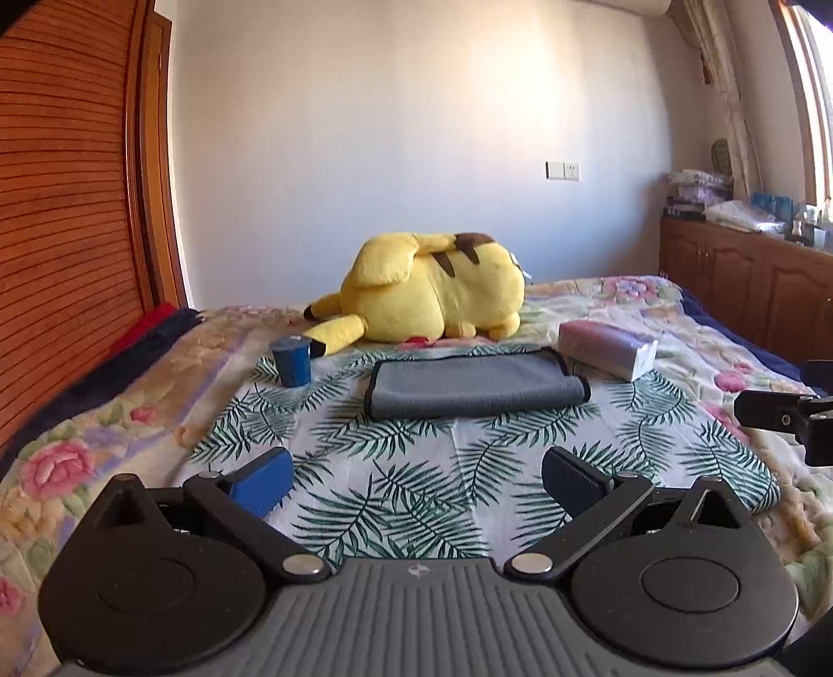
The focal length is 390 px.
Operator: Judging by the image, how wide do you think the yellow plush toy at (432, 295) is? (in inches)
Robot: The yellow plush toy at (432, 295): about 8.6 inches.
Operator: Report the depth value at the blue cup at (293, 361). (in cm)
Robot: The blue cup at (293, 361) sits about 55.6 centimeters away.
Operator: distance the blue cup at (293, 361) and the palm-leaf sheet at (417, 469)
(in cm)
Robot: It comes to 27.7 centimeters.
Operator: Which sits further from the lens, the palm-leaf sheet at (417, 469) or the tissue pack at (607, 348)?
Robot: The tissue pack is further.
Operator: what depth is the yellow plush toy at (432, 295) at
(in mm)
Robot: Maybe 760 millimeters.
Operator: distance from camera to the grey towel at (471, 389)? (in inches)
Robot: About 20.2 inches from the camera.
